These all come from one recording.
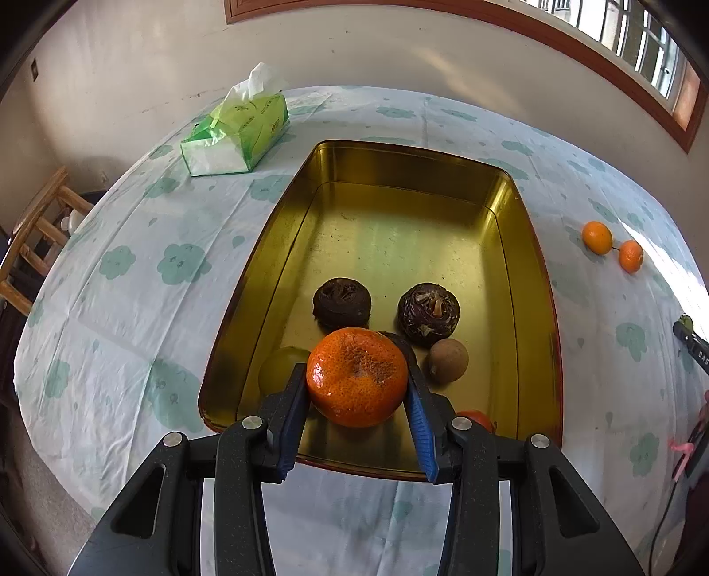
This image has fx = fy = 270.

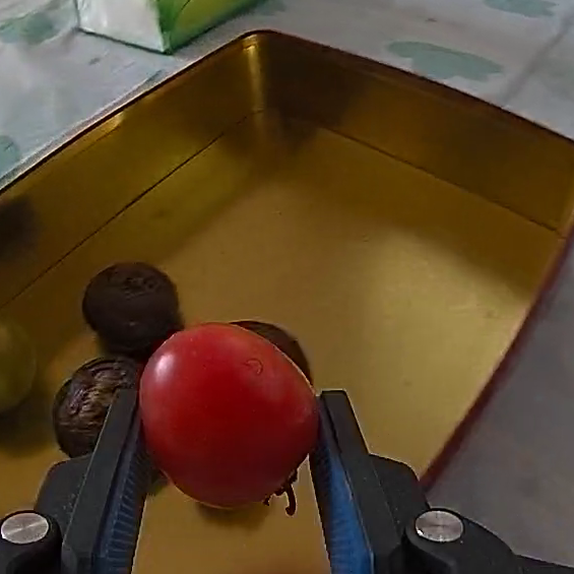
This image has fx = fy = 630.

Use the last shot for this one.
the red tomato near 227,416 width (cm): 3.1
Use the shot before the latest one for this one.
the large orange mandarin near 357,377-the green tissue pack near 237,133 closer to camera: large orange mandarin
